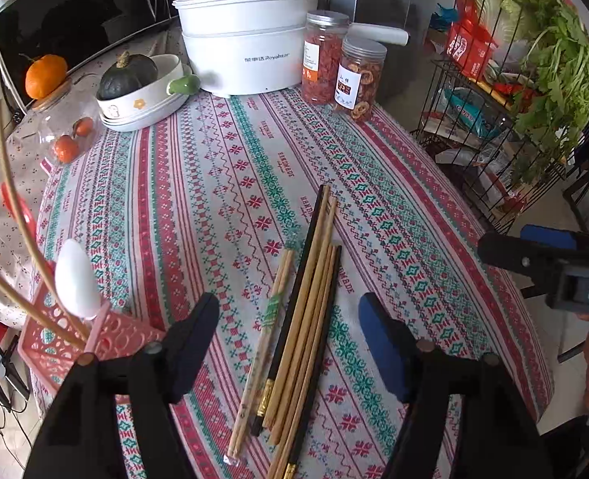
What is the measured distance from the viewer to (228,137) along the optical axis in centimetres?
30.0

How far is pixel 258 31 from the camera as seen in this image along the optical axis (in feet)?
0.78

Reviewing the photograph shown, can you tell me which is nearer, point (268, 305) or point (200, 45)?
point (268, 305)

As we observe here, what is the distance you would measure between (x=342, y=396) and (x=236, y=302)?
0.12 metres

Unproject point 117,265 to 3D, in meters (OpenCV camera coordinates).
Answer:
(-0.183, 0.029, 0.212)

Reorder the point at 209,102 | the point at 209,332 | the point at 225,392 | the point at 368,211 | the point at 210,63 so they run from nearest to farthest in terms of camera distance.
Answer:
the point at 209,332 < the point at 225,392 < the point at 368,211 < the point at 210,63 < the point at 209,102

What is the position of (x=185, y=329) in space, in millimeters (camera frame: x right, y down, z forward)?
(-39, 33, 81)

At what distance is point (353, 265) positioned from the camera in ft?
0.74

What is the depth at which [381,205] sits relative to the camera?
256 mm

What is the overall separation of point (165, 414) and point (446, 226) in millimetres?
291

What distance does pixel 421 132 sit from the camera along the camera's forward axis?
43.6cm

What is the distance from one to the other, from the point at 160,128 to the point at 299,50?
9.34 inches

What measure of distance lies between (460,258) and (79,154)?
1.848 ft

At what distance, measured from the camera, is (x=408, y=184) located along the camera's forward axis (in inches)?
10.72

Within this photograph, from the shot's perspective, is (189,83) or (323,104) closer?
(189,83)

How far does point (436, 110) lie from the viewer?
42.4cm

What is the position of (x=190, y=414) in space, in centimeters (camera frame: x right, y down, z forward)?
(-8.3, 14.4, 15.4)

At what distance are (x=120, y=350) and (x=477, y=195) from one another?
1.842ft

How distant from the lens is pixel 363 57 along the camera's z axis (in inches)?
9.26

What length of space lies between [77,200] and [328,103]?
397mm

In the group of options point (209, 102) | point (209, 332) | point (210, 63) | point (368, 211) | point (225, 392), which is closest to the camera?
point (209, 332)

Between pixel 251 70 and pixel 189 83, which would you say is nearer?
pixel 189 83

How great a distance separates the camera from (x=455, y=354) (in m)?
0.18
